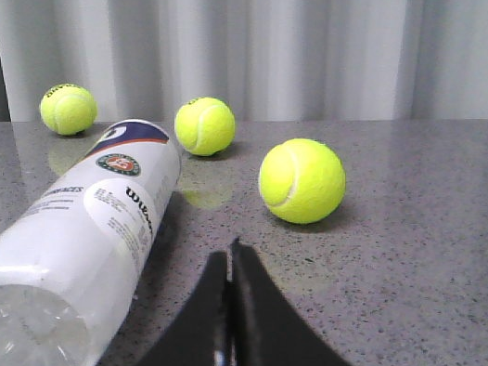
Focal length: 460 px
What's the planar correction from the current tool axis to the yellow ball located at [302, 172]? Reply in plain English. Aligning the claw with the yellow ball located at [302, 172] in gripper coordinates takes 53 millimeters to the right and 56 millimeters down.
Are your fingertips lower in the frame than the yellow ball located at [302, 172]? Yes.
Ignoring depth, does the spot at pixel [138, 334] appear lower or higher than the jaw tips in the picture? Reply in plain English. The spot at pixel [138, 334] is lower in the picture.
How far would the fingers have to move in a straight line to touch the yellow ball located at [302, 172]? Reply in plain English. The gap from the gripper tips to the yellow ball located at [302, 172] is around 224 millimeters.
